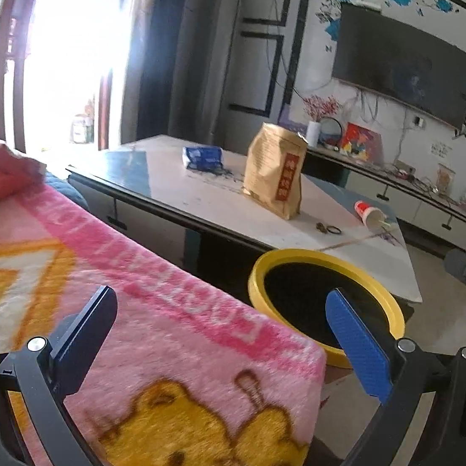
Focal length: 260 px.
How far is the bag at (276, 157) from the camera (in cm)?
78.3
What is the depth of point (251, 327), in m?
0.250
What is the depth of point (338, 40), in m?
1.607
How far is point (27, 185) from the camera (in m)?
0.405
